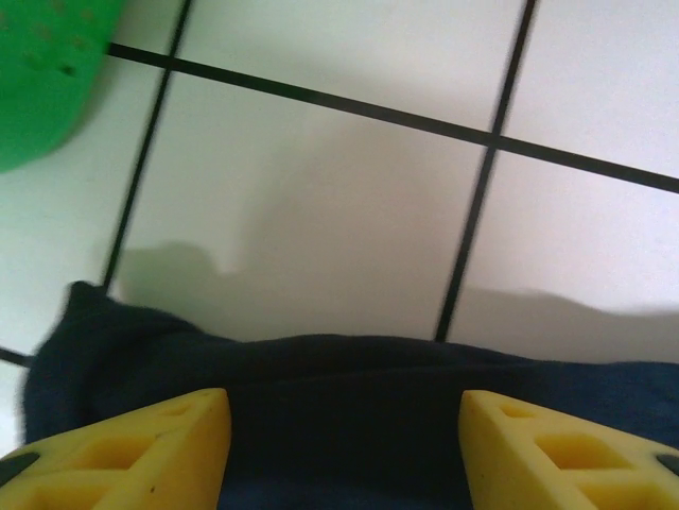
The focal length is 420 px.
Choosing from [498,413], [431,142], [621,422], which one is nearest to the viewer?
[498,413]

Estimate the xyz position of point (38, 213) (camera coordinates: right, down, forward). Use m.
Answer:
(-0.093, -0.014, 0.129)

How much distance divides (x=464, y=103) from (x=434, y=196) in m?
0.03

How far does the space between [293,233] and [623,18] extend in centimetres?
10.9

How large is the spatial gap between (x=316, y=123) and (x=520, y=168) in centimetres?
5.9

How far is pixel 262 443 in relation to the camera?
0.302 feet

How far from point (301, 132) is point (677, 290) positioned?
0.11 metres

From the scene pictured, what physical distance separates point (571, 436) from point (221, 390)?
6.8 centimetres

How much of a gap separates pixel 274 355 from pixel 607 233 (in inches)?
3.73

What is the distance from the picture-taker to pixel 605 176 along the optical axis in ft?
0.38

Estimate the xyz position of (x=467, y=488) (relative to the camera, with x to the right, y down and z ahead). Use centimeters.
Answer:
(2.9, 5.1, 9.2)

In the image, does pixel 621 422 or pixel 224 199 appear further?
pixel 224 199

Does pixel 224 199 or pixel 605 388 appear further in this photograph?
pixel 224 199

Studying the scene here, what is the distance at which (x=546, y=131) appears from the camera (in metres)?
0.12

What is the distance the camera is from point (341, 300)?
4.71 inches

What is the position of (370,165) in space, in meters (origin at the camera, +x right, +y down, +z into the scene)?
(0.010, -0.026, 0.120)

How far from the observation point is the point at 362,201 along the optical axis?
12.0 centimetres

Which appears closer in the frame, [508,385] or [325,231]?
[508,385]

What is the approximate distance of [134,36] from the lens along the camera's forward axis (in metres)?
0.13

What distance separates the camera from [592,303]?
0.372 ft

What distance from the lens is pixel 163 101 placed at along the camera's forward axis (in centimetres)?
12.7

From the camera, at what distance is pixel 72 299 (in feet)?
0.37

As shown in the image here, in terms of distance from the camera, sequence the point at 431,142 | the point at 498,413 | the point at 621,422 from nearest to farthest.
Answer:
the point at 498,413, the point at 621,422, the point at 431,142
